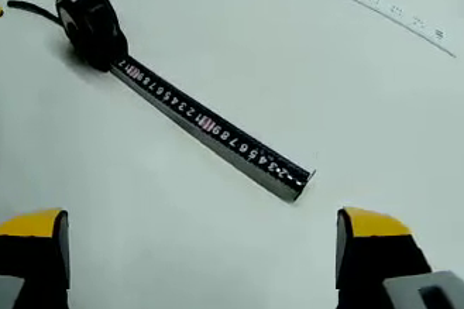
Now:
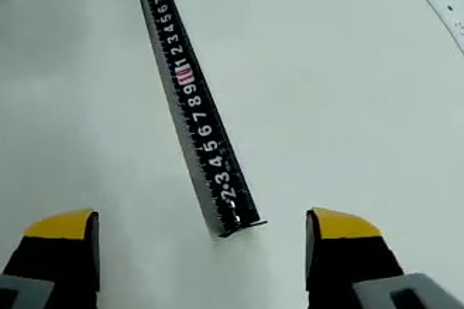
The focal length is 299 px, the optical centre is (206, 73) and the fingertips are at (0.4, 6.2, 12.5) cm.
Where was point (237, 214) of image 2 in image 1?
[296, 180]
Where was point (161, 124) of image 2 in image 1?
[212, 162]
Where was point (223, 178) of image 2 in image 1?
[273, 166]
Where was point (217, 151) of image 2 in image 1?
[259, 154]
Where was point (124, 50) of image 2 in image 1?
[152, 131]
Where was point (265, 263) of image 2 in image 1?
[332, 199]
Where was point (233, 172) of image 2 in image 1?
[277, 159]
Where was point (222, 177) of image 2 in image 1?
[272, 166]
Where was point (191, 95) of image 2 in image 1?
[220, 133]
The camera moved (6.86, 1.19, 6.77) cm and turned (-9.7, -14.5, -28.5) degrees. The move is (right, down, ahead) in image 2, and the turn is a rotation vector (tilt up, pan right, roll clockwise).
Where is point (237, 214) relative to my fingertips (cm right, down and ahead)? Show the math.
Match in image 1: (296, 180)
Lens distortion: large, but it mostly cancels out here
Without the rotation = (296, 180) rotated by (9.7, 14.5, 28.5) degrees = (321, 183)
Parallax in x = 321 - 237 = 84 px
Pixels from centre = 321 - 206 = 115 px
Depth = (focal length * move right - pixels from centre * move ahead) / parallax = (299 * 6.86 - 115 * 6.77) / 84 = (2051.14 - 778.55) / 84 = 1272.59 / 84 = 15.1 cm
Right of the camera: about 1.7 cm
Down from the camera: about 7.8 cm
From the fingertips = (right, down, depth) - fingertips = (1.7, 7.8, 15.1) - (0.4, 6.2, 12.5) = (1.3, 1.6, 2.6) cm
Would closing now pinch that exact spot? no
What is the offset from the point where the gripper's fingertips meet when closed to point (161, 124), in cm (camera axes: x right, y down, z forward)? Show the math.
Match in image 1: (212, 162)
Lens distortion: small
Without the rotation = (212, 162) rotated by (9.7, 14.5, 28.5) degrees = (254, 123)
Parallax in x = 254 - 161 = 93 px
Pixels from centre = 254 - 206 = 48 px
Depth = (focal length * move right - pixels from centre * move ahead) / parallax = (299 * 6.86 - 48 * 6.77) / 93 = (2051.14 - 324.96) / 93 = 1726.18 / 93 = 18.6 cm
Right of the camera = (x - centre x) * depth / focal length = (161 - 206) * 18.6 / 299 = -2.8 cm
Down from the camera = (y - centre y) * depth / focal length = (124 - 73) * 18.6 / 299 = 3.2 cm
From the fingertips = (right, down, depth) - fingertips = (-2.8, 3.2, 18.6) - (0.4, 6.2, 12.5) = (-3.2, -3.0, 6.1) cm
Would closing now pinch that exact spot? no
